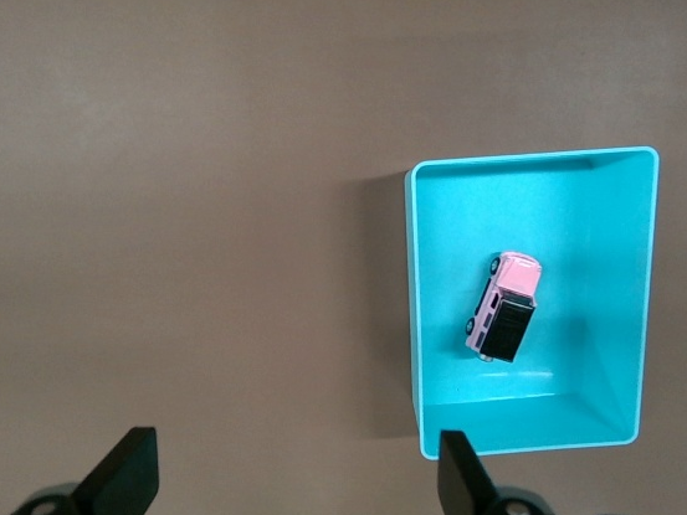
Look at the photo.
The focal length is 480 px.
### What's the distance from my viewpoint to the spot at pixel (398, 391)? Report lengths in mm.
616 mm

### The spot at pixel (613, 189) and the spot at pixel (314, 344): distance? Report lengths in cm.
39 cm

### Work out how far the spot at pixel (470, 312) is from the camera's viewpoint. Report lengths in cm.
60 cm

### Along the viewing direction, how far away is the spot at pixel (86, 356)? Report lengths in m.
0.59 m

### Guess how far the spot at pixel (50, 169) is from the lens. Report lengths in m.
0.55 m

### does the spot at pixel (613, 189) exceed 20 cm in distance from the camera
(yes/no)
yes

